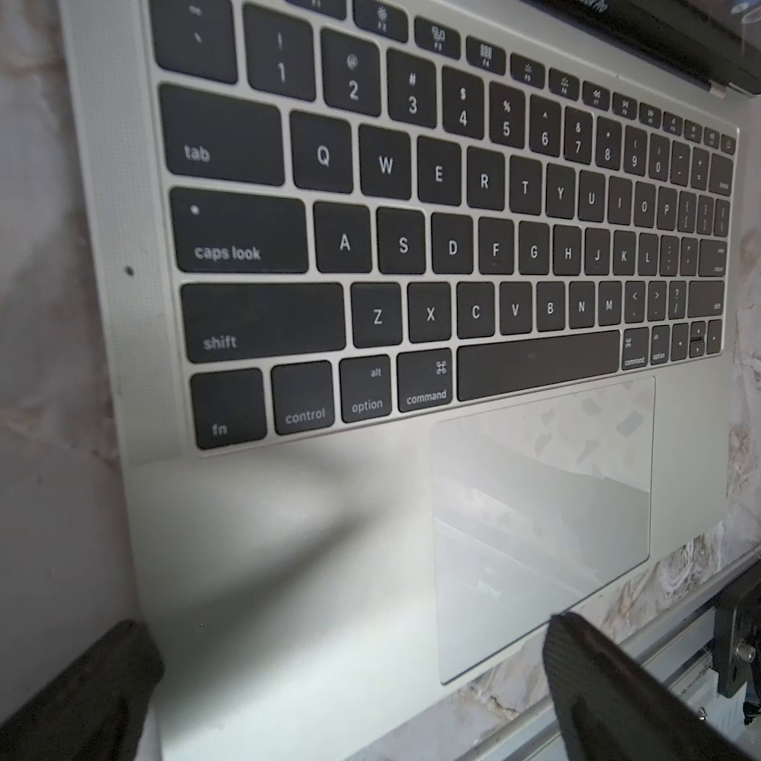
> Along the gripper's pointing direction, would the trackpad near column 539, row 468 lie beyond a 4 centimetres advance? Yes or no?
Yes
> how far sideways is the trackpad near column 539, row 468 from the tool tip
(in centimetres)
right by 7.3
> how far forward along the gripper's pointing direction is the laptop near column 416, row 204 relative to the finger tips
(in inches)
2.6
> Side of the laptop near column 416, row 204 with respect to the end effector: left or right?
right
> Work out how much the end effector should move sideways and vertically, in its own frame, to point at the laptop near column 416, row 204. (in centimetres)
right by 1.9, then up by 7.9
